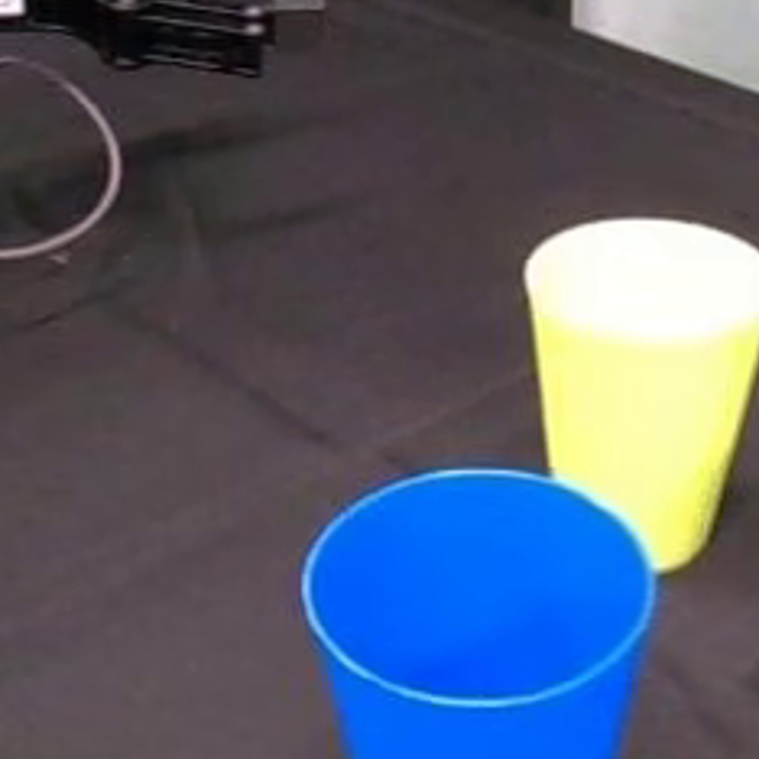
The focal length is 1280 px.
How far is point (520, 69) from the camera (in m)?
0.685
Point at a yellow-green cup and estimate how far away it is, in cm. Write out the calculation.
Position in the image: (650, 384)
Opposite edges: (532, 357), (748, 417)
Size in the image = √((748 - 532)² + (417 - 357)²) = 224 px
Physical size ≈ 5.7 cm
Depth = focal length · physical size / size in the image = 1280 · 5.7 / 224 = 32.6 cm
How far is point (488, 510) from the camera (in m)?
0.262
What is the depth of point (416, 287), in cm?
49.1
